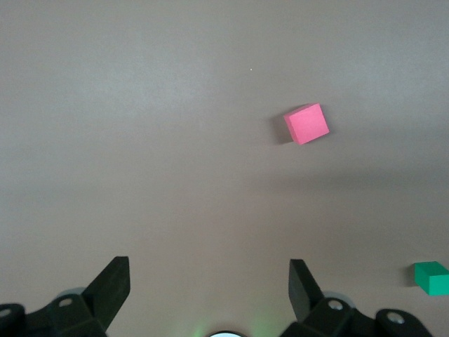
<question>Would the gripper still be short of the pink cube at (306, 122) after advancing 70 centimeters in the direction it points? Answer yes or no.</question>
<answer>no</answer>
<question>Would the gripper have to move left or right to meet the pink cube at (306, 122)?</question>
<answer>right</answer>
